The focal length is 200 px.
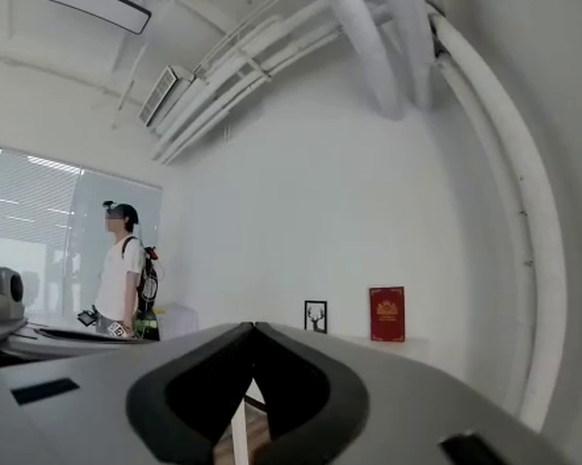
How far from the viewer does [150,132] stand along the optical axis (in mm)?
2181

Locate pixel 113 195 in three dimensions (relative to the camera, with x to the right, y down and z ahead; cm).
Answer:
(-211.3, -45.2, 178.1)

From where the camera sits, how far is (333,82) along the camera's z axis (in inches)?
52.40

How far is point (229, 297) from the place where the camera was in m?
1.64

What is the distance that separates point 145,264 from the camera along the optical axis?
3.881 ft

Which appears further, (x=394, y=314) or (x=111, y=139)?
(x=111, y=139)

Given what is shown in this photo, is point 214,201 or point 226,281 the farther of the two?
point 214,201

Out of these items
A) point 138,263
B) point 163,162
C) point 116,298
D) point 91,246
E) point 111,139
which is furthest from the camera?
point 163,162

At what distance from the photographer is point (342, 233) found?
1.18 meters

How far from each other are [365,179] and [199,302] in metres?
1.91

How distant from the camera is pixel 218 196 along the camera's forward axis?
6.372ft

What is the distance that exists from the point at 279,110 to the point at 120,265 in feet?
5.90

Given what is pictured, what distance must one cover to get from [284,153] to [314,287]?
1.04m

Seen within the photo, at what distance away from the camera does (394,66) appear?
1056 mm

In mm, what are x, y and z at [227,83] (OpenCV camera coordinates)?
(-541, -1393, 1501)

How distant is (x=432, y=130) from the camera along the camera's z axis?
93.3 centimetres

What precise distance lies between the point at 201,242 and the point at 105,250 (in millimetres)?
1186

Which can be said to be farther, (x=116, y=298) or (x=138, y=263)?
(x=138, y=263)

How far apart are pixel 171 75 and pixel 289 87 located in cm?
111.2

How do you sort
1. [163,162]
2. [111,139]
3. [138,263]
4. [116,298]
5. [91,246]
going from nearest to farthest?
[116,298] → [138,263] → [91,246] → [111,139] → [163,162]

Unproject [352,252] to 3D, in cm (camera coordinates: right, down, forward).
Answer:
(35.5, 11.6, 112.9)

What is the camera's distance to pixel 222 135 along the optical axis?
2115mm

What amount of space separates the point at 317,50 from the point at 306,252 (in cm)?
183.4
